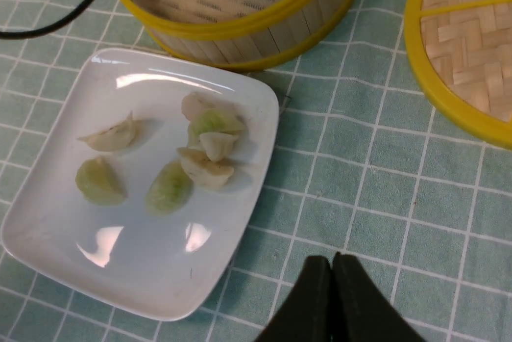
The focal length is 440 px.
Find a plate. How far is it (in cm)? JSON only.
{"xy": [51, 224], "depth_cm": 43.8}
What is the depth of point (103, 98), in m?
0.472
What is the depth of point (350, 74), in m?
0.425
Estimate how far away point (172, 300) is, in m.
0.386
